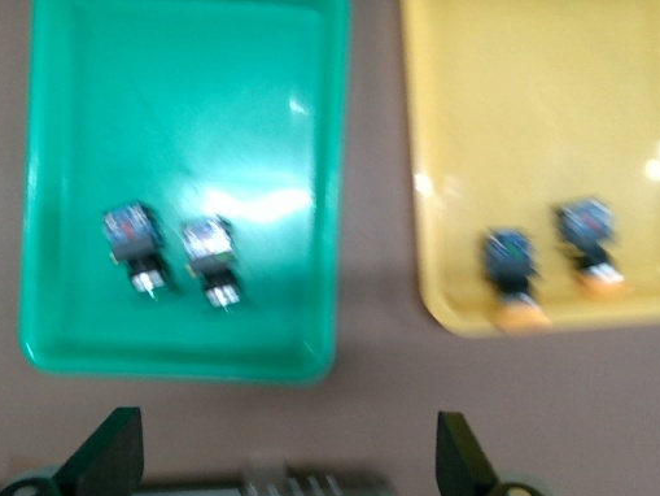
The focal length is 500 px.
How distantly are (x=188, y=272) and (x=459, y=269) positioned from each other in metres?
0.235

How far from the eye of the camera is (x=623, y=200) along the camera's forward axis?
17.63 inches

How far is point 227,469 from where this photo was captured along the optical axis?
437mm

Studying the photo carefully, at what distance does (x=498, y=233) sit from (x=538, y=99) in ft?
0.428

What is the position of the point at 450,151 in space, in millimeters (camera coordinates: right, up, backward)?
(105, 84, -438)

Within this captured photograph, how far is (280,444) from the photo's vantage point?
17.28 inches

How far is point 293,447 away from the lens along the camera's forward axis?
0.440m

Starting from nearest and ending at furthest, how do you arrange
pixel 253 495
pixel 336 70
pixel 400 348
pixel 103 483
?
pixel 103 483 → pixel 253 495 → pixel 336 70 → pixel 400 348

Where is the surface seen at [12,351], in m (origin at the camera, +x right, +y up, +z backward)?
(-0.272, -0.088, -0.425)

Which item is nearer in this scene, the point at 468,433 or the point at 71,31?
the point at 468,433

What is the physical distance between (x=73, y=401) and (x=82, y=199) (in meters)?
0.174

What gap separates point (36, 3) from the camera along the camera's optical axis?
0.393 meters

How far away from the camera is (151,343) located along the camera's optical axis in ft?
1.407

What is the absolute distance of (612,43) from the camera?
0.442 meters

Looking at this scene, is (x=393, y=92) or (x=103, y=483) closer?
(x=103, y=483)

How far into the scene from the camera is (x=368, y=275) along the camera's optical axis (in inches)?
17.29

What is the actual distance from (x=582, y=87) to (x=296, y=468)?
0.420 m

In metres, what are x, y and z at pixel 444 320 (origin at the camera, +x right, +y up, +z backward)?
(0.095, -0.060, -0.420)

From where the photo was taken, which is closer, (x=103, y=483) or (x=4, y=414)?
(x=103, y=483)

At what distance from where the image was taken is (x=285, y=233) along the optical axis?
43.4 cm

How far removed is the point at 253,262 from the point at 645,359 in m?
0.363

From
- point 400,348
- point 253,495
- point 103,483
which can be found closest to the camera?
point 103,483

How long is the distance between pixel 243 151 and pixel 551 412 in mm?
359
